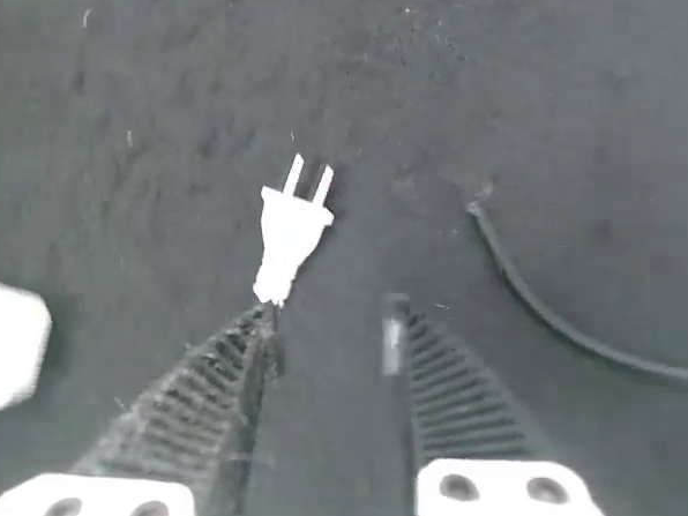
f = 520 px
The white two-prong plug @ (291,234) appears at a camera distance of 19.3cm.
Between the black desk @ (521,83) and the spot at pixel (19,102), the nearer to the camera turns out to be the spot at pixel (19,102).
The distance between the camera and the spot at pixel (613,47) comes out to 21.7cm.
The scene depth at the spot at pixel (239,206) is 19.2cm.
distance from the black desk @ (521,83) to the white two-prong plug @ (291,234) is roughly 11.0cm
